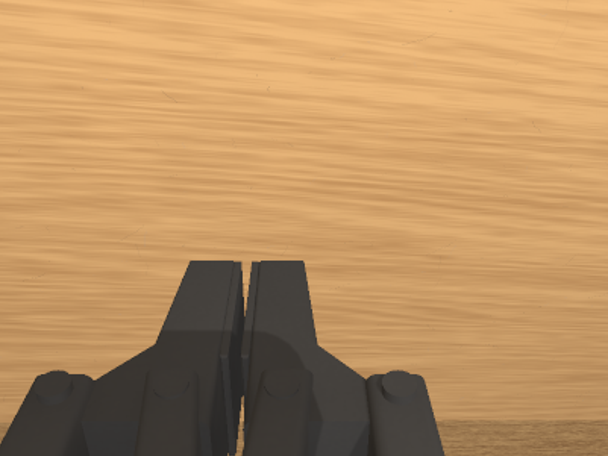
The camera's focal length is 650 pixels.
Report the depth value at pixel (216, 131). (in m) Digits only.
0.365

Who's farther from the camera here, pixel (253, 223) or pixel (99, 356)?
pixel (99, 356)

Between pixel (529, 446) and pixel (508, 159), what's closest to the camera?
pixel (508, 159)

